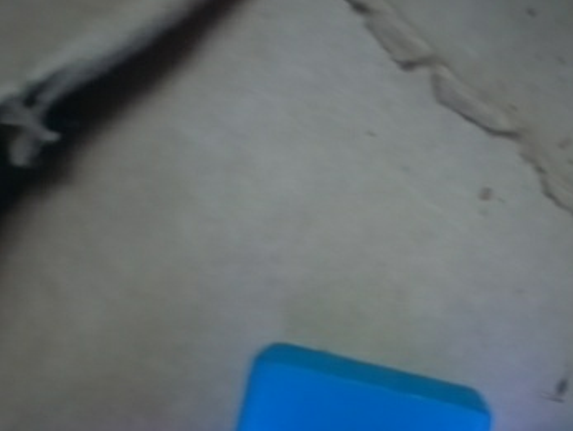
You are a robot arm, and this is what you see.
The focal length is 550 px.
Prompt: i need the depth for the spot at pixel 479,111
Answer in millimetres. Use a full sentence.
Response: The z-distance from the camera to the spot at pixel 479,111 is 77 millimetres.

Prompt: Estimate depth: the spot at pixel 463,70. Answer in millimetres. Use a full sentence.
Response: The spot at pixel 463,70 appears at a camera distance of 79 millimetres.

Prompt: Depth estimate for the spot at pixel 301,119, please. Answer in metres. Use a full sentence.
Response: The spot at pixel 301,119 lies at roughly 0.08 metres from the camera.

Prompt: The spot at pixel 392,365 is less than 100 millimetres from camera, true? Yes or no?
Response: Yes.

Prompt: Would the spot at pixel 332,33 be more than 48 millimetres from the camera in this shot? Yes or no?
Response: Yes.

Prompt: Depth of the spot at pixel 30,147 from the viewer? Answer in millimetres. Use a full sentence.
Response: Relative to the camera, the spot at pixel 30,147 sits at a depth of 78 millimetres.

